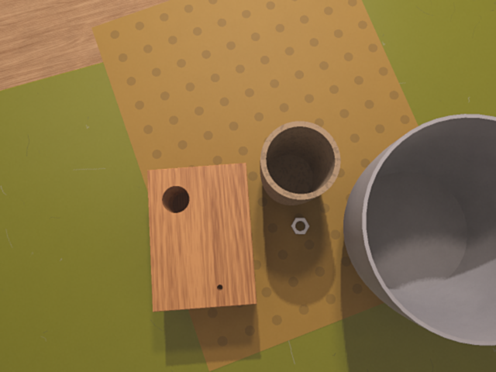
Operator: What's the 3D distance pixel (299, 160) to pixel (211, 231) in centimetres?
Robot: 12.8
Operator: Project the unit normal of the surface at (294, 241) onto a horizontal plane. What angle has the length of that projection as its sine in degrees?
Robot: 0
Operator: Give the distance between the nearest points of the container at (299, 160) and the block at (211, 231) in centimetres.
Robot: 1.2
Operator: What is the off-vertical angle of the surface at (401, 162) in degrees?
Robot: 16
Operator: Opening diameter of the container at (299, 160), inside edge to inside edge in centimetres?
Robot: 5.7
